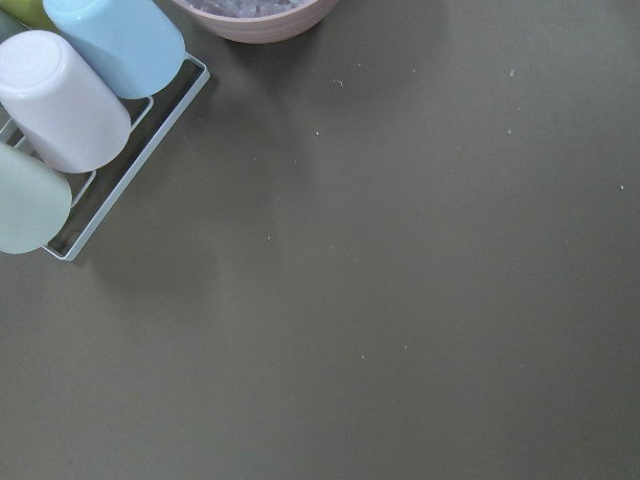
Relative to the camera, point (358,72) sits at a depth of 47.0 centimeters.
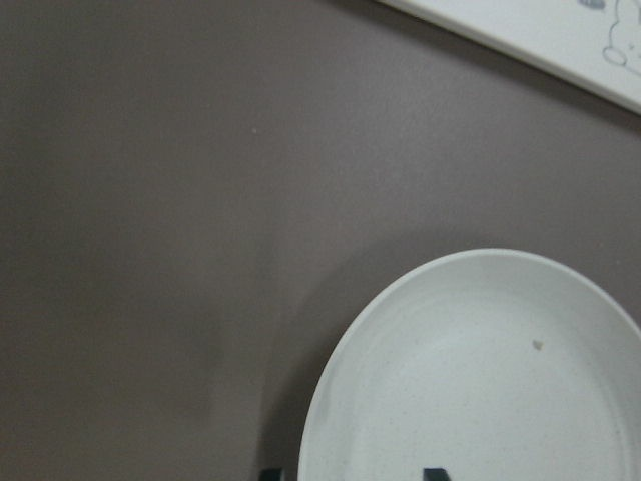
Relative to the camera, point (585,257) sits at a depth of 26.8 centimeters.
